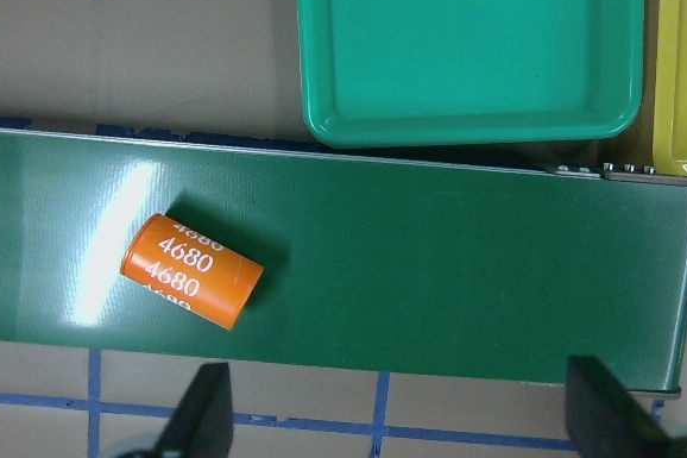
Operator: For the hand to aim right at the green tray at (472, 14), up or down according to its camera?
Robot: up
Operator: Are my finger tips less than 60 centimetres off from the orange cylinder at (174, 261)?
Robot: yes
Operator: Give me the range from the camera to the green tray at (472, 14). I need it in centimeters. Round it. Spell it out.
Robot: forty-two centimetres
